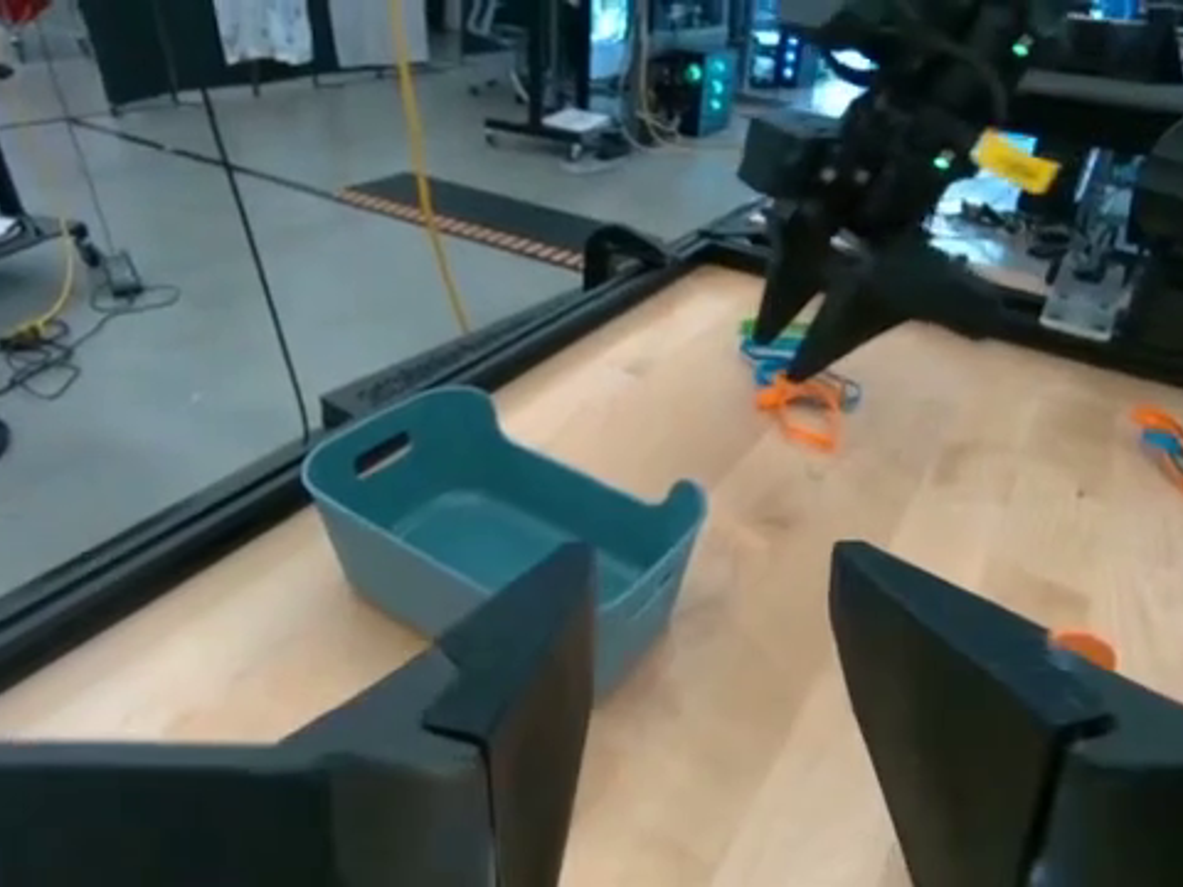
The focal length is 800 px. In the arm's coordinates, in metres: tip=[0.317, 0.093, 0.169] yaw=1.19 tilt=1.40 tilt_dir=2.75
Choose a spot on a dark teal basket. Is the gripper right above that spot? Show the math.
Dark teal basket: at (449, 506)
Going straight down, the gripper lands: below the picture
Gap right in the picture ≈ -0.092 m
Gap up in the picture ≈ 0.241 m
Picture right, in the arm's axes = (cos(yaw), sin(yaw)) = (cos(1.19), sin(1.19)) = (0.372, 0.928)
Picture up, in the arm's axes = (-sin(yaw), cos(yaw)) = (-0.928, 0.372)
Move = gap right × picture right + gap up × picture up = -0.092 × (0.372, 0.928) + 0.241 × (-0.928, 0.372) = (-0.258, 0.004) m
Target = tip + move = (0.317, 0.093) + (-0.258, 0.004) = (0.059, 0.097) m
Distance to move = √((-0.258)² + 0.004²) = 0.258 m
Lined up (within 0.02 m)? 0.258 ≥ 0.02, so no
